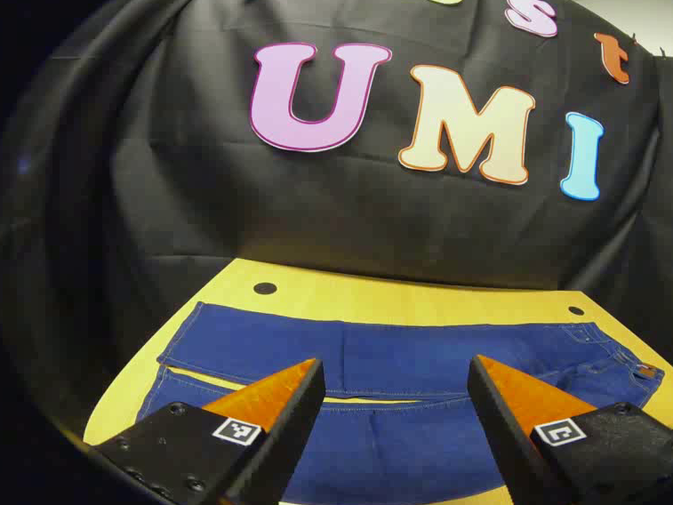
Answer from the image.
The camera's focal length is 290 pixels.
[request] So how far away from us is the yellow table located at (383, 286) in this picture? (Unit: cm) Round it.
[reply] Roughly 65 cm from the viewpoint.
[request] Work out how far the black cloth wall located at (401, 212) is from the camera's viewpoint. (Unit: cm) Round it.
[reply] 61 cm, roughly.
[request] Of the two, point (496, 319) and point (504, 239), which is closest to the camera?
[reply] Looks like point (496, 319).
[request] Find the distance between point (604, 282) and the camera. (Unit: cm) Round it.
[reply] Roughly 55 cm.
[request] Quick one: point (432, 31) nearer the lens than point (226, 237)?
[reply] yep
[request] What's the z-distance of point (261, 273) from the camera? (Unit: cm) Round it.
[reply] Around 68 cm.
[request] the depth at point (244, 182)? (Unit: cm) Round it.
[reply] Somewhere near 63 cm.
